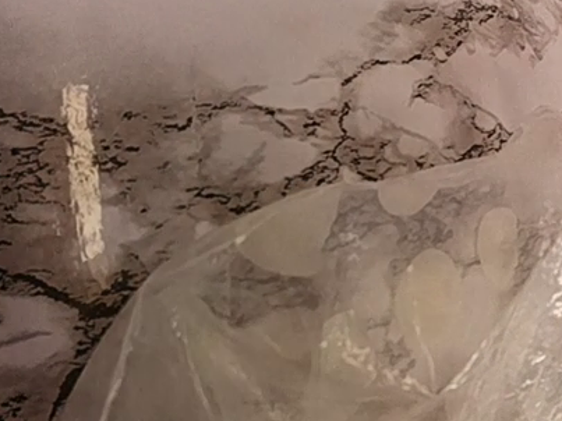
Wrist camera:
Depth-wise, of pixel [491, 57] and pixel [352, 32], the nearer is pixel [352, 32].
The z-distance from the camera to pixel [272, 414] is 10 cm.
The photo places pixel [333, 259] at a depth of 12 cm.
